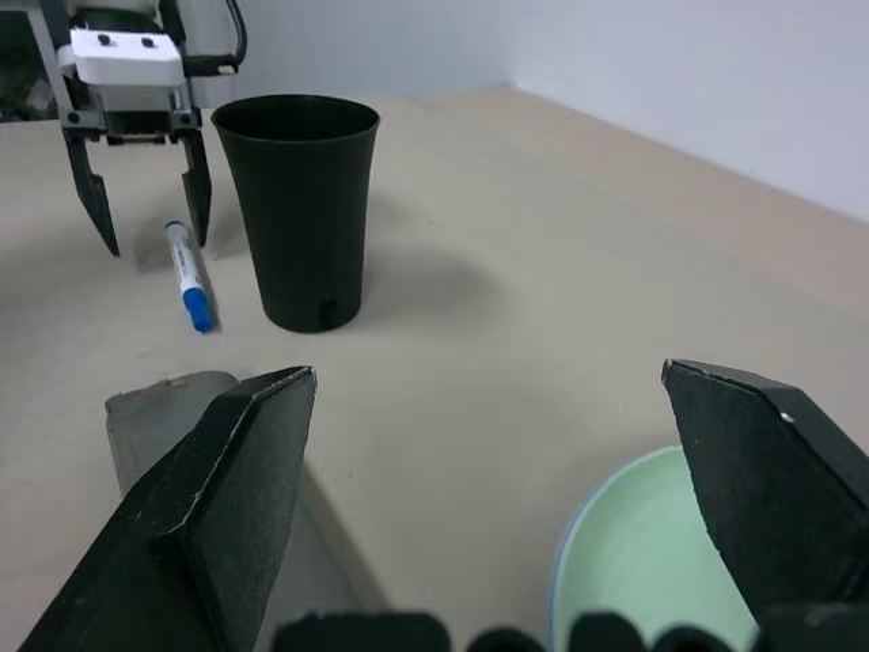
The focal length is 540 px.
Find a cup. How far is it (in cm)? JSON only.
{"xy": [299, 204], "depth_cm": 24.5}
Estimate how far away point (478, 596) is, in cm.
18.6
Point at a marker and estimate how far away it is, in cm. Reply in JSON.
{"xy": [186, 279], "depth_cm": 31.2}
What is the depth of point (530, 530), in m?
0.21
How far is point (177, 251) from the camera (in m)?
0.34
